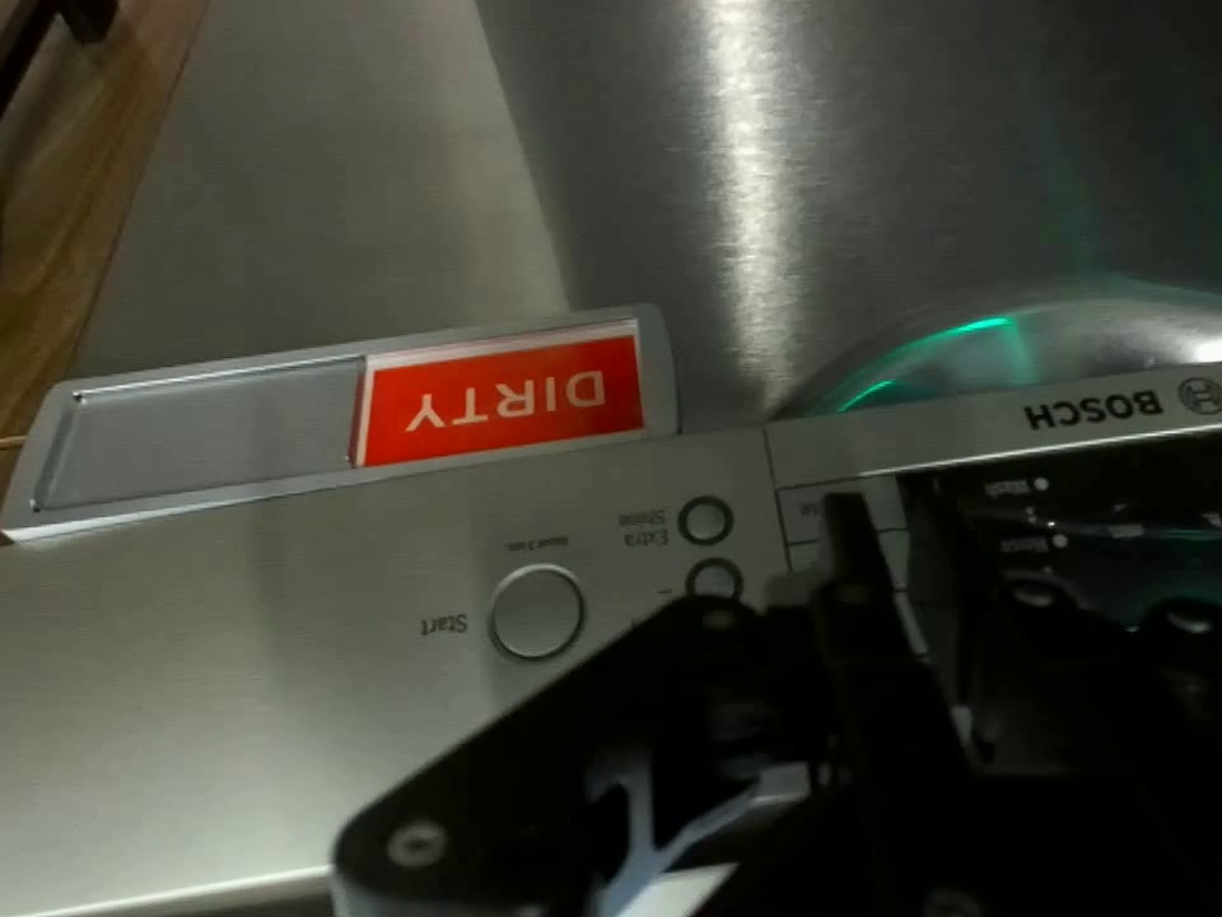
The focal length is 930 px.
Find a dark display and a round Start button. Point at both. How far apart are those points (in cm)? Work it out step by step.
Dark display: pixel (1146, 511), depth: about 22.1 cm
Round Start button: pixel (540, 613), depth: about 21.4 cm
Difference across the image: about 14.4 cm
Depth difference = 22.1 - 21.4 = 0.7 cm
Total distance = sqrt(difference across the image^2 + depth difference^2) = sqrt(14.4^2 + 0.7^2) = 14.4 cm
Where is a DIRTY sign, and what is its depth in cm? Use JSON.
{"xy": [503, 398], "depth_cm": 25.8}
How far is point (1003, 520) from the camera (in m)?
0.221
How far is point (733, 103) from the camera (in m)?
0.345
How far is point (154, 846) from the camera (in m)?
0.195
